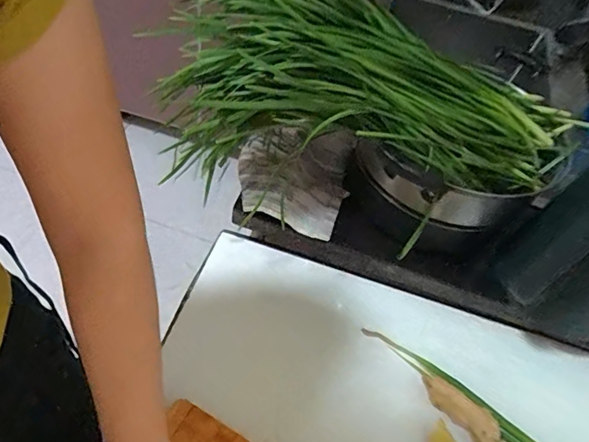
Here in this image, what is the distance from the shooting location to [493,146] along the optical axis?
1.946 feet

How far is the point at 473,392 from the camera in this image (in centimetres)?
59.9

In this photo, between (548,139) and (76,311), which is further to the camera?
(548,139)

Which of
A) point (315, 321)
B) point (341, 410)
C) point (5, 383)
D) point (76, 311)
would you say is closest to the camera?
point (76, 311)

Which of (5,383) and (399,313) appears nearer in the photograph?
(5,383)

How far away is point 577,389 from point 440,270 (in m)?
0.209

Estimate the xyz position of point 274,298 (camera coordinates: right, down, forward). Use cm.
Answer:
(-2.9, 10.6, 65.7)

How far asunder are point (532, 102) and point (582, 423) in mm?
388

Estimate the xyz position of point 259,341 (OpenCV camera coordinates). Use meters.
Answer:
(-0.047, 0.158, 0.624)

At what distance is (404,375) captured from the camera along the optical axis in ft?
1.950

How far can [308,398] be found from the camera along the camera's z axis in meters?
0.592

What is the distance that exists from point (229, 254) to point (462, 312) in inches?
12.86

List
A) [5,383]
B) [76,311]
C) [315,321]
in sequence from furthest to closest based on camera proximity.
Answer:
[315,321] > [5,383] > [76,311]

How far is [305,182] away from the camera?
66.4 centimetres

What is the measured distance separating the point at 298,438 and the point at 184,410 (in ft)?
0.496

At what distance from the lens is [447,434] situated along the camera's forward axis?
0.548 m

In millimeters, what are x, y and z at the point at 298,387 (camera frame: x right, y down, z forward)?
(3, 208, 600)

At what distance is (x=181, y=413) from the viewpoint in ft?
1.660

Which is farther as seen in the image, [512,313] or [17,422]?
[512,313]

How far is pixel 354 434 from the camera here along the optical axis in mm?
567

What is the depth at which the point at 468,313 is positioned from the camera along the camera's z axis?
66.9cm

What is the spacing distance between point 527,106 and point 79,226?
0.567 m

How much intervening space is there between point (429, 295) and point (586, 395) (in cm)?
20.7
